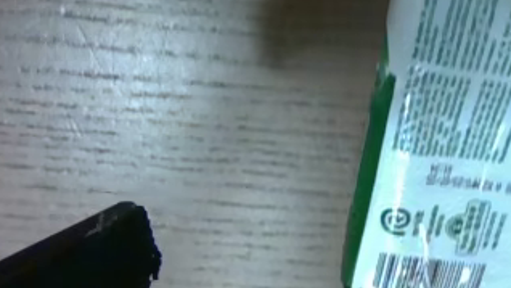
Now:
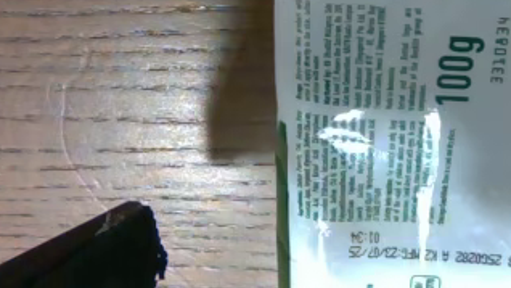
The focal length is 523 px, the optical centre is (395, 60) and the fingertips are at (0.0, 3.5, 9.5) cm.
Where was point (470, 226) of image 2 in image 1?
out of view
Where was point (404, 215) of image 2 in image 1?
[474, 153]
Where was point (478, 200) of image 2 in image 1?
out of view
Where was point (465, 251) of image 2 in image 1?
out of view
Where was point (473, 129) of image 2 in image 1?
out of view
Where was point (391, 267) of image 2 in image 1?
[455, 193]
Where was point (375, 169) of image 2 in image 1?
[460, 117]
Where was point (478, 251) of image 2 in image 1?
out of view
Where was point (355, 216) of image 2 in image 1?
[437, 152]
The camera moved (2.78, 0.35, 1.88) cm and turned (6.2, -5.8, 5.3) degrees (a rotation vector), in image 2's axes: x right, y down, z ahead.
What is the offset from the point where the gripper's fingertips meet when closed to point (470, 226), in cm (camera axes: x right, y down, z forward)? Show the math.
Same point in image 1: out of view, so can't triangulate
Estimated depth ≈ 8.3 cm
Right of the camera = (x − centre x) × depth ÷ focal length = (470 − 395) × 8.3 ÷ 523 = 1.2 cm
Down from the camera = (y − centre y) × depth ÷ focal length = (226 − 60) × 8.3 ÷ 523 = 2.6 cm
Offset = (right, down, depth) − fingertips = (1.2, 2.6, 8.3) − (0.0, 3.5, 9.5) = (1.2, -0.9, -1.2) cm
Between the fingers? maybe
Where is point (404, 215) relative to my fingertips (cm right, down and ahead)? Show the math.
Same point in image 1: (474, 153)
Lens distortion: small
With the camera's turn undone = (474, 153) rotated by (-6.2, 5.8, -5.3) degrees = (543, 205)
Disparity in x = 543 − 404 = 139 px
Pixels from centre = 543 − 395 = 148 px
Depth = (focal length × move right − pixels from centre × move ahead) ÷ disparity = (523 × 2.78 − 148 × 1.88) ÷ 139 = (1453.94 − 278.24) ÷ 139 = 1175.7 ÷ 139 = 8.5 cm
Right of the camera = (x − centre x) × depth ÷ focal length = (404 − 395) × 8.5 ÷ 523 = 0.1 cm
Down from the camera = (y − centre y) × depth ÷ focal length = (215 − 60) × 8.5 ÷ 523 = 2.5 cm
Offset = (right, down, depth) − fingertips = (0.1, 2.5, 8.5) − (0.0, 3.5, 9.5) = (0.1, -1.0, -1.0) cm
Between the fingers? maybe
